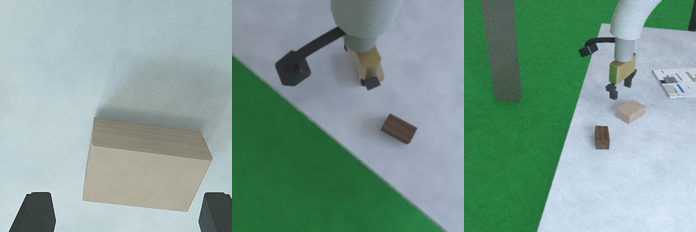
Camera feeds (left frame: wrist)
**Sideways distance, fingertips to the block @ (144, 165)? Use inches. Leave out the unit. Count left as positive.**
-0.5

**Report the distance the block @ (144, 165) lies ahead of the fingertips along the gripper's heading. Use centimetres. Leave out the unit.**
4.4

